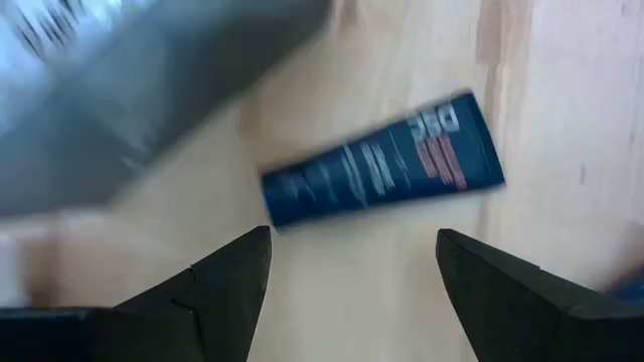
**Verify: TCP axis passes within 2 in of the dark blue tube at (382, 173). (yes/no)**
Yes

